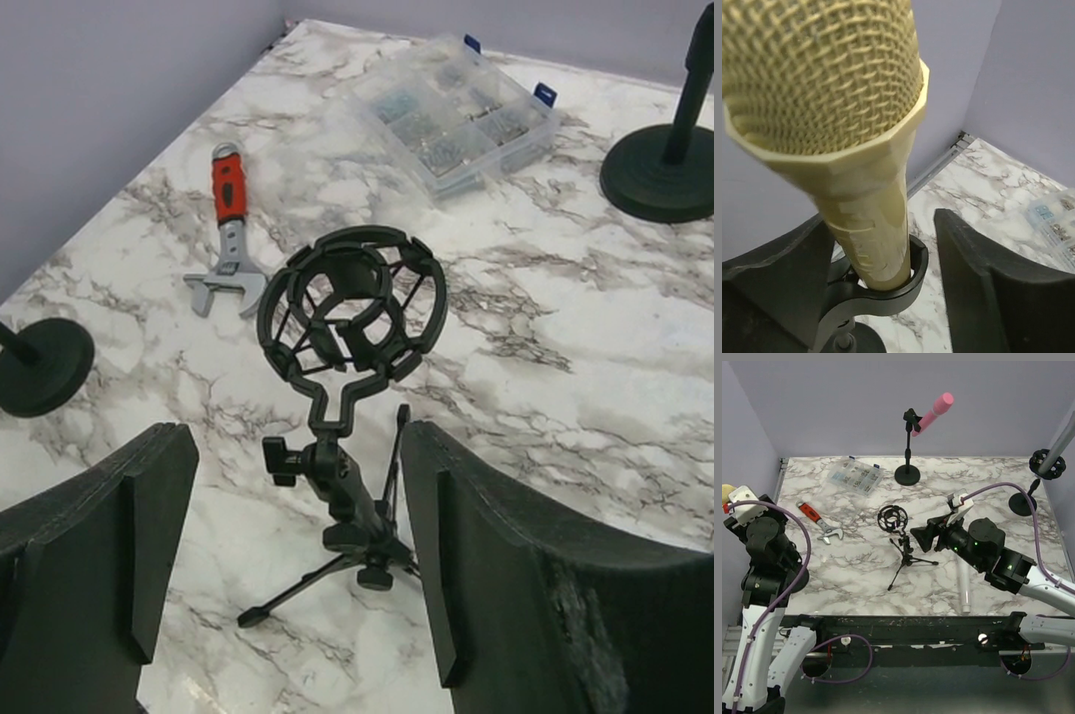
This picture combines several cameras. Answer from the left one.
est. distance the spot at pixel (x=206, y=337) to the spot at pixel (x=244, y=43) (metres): 0.490
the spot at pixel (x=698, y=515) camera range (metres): 0.387
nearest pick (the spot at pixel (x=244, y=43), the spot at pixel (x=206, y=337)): spot at pixel (x=206, y=337)
